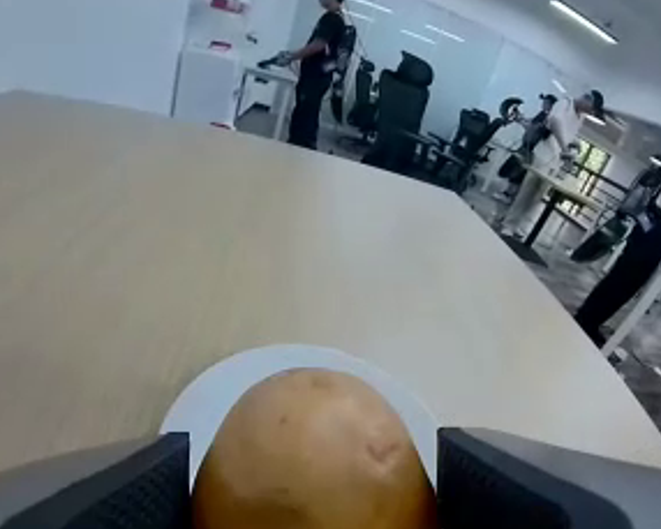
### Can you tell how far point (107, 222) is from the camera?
approximately 28 cm

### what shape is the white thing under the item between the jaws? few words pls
Round, like a disc

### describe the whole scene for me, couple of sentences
A gripper's two dark jaws are on either side of a brownish, potato-like item on a white round plate, on a light wood tabletop. Behind the table is an office-like room with black office chairs, other tables and several people standing. There are glass panels and strip lights in the background.

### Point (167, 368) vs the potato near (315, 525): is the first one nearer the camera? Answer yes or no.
no

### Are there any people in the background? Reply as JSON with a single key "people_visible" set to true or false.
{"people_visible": true}

